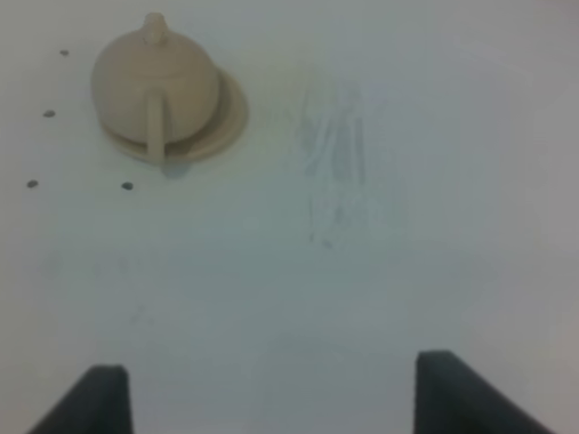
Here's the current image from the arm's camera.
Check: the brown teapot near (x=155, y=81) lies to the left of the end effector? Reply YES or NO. YES.
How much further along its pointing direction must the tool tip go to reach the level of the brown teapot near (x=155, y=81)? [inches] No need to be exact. 14
